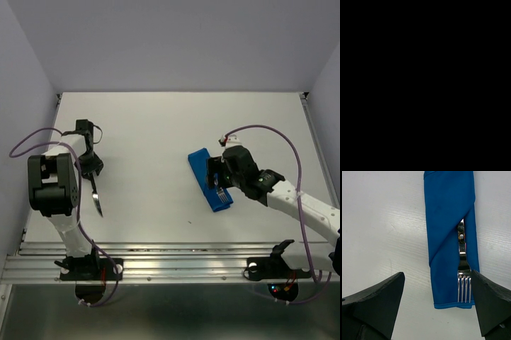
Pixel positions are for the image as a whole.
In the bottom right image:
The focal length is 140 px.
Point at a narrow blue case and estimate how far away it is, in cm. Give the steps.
Location: (448, 223)
Edges: (427, 241), (476, 238)
Span in the image = sqrt((476 - 427)^2 + (241 - 238)^2) = 49 px
Actual span ≈ 8.3 cm
Depth = focal length * actual span / span in the image = 140 * 8.3 / 49 = 23.7 cm
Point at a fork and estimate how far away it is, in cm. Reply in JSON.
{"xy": [463, 277], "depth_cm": 23.8}
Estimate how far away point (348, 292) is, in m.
0.294
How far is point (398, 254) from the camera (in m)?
0.273
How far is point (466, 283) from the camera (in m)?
0.238
